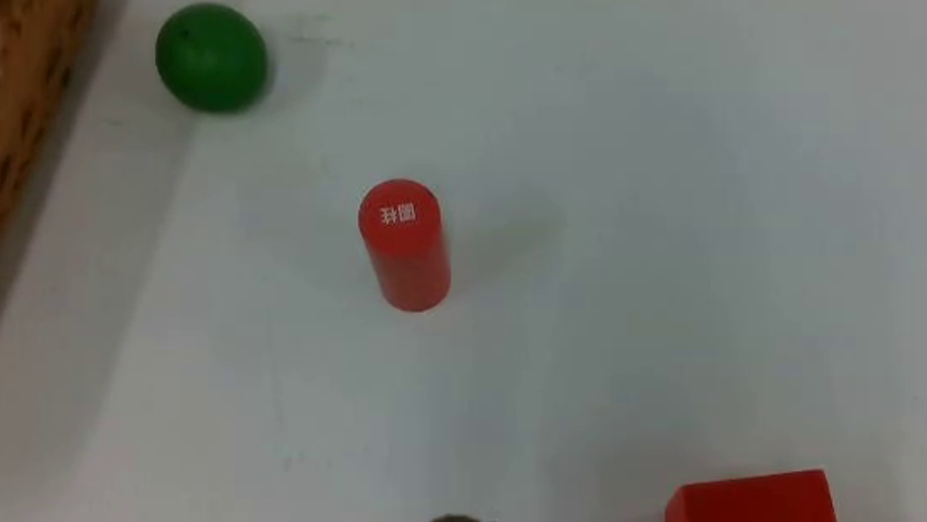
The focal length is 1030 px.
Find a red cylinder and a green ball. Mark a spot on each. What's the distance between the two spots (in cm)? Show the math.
Red cylinder: at (404, 245), depth ≈ 35.7 cm
Green ball: at (211, 56), depth ≈ 41.8 cm
Difference across the image ≈ 11.6 cm
Depth difference = 41.8 - 35.7 = 6.1 cm
Straight-line distance = sqrt(difference across the image^2 + depth difference^2) = sqrt(11.6^2 + 6.1^2) = 13.1 cm
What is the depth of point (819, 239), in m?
0.422
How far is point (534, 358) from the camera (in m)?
0.405
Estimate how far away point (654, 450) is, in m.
0.391
